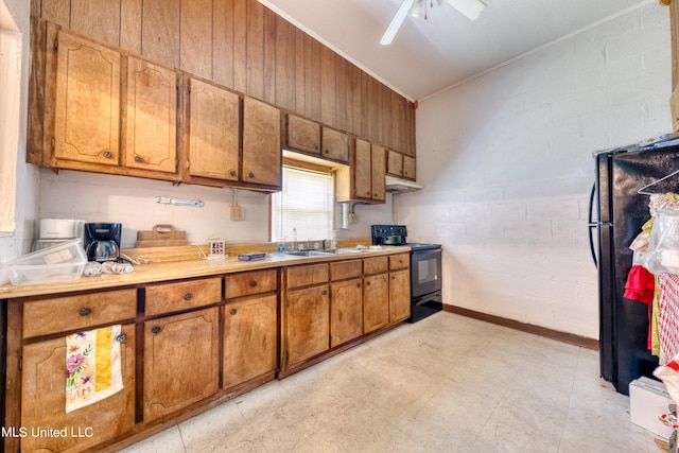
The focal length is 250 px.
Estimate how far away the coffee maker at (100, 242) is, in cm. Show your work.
Edge pixels: (102, 222), (102, 262)
Physical span: about 25.3 cm
Span in the image = 262 - 222 = 40 px
Depth = focal length * physical span / span in the image = 250 * 25.3 / 40 = 158.1 cm
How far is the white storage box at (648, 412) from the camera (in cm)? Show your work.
Edge pixels: (651, 378), (653, 434)
Physical span: about 32.2 cm
Span in the image = sqrt((653 - 651)^2 + (434 - 378)^2) = 56 px
Depth = focal length * physical span / span in the image = 250 * 32.2 / 56 = 143.8 cm
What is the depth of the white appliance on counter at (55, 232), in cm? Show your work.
Edge pixels: (32, 245), (83, 233)
Physical span: about 29.6 cm
Span in the image = sqrt((83 - 32)^2 + (245 - 233)^2) = 52 px
Depth = focal length * physical span / span in the image = 250 * 29.6 / 52 = 142.3 cm
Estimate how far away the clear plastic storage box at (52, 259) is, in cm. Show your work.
Edge pixels: (9, 279), (86, 256)
Physical span: about 38.9 cm
Span in the image = sqrt((86 - 9)^2 + (279 - 256)^2) = 80 px
Depth = focal length * physical span / span in the image = 250 * 38.9 / 80 = 121.6 cm
